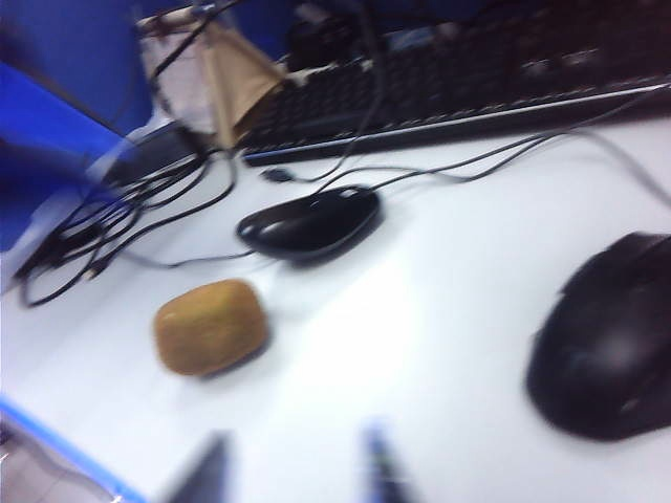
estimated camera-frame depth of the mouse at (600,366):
19 cm.
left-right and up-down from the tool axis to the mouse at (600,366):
Right 11 cm, then down 6 cm.
